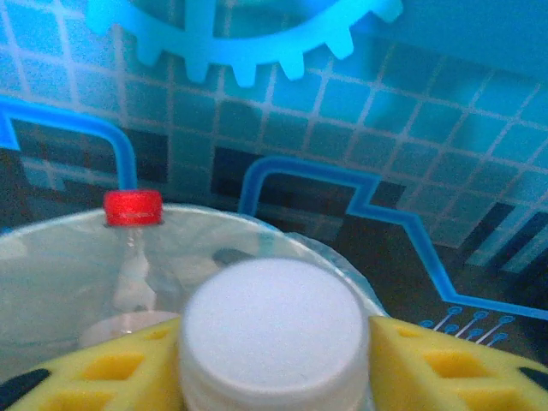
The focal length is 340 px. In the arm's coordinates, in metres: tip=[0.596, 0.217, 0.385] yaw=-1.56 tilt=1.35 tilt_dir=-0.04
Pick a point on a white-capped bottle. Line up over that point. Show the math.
White-capped bottle: at (272, 325)
Spot straight below the gripper: (280, 333)
Gap right in the picture ≈ -0.006 m
Gap up in the picture ≈ -0.011 m, after correcting for the viewing angle (in raw pixels, the point is above the landing spot)
Picture right, in the arm's axes = (cos(yaw), sin(yaw)) = (cos(-1.56), sin(-1.56)) = (0.011, -1.000)
Picture up, in the arm's axes = (-sin(yaw), cos(yaw)) = (1.000, 0.011)
Move = gap right × picture right + gap up × picture up = -0.006 × (0.011, -1.000) + (-0.011) × (1.000, 0.011) = (-0.011, 0.006) m
New position = tip + move = (0.596, 0.217) + (-0.011, 0.006) = (0.585, 0.223) m
Distance to move = √((-0.011)² + 0.006²) = 0.013 m
Lined up to begin with (within 0.02 m)? 0.013 < 0.02, so yes
